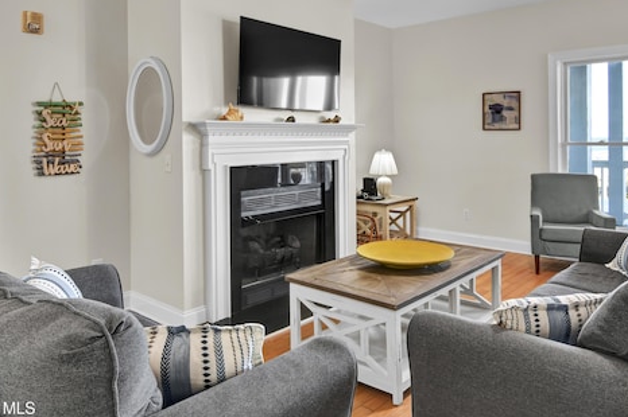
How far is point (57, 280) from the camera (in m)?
1.54
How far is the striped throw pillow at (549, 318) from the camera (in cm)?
143.3
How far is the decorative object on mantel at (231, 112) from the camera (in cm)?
327.6
